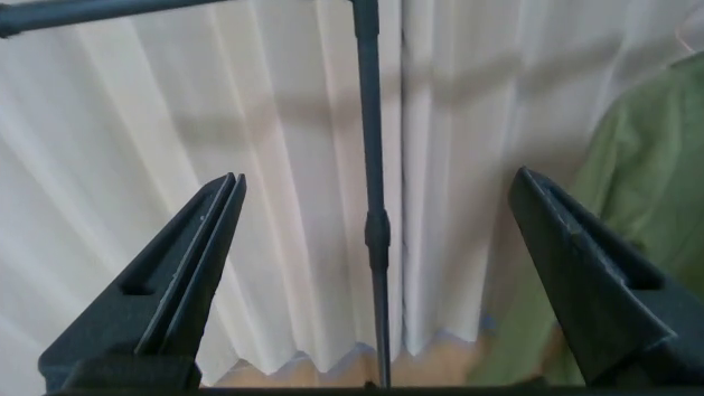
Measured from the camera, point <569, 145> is 76.3 centimeters away.
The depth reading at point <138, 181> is 69.5 centimeters.
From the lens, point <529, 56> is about 63.6 centimeters away.
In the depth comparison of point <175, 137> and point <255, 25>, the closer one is point <255, 25>.
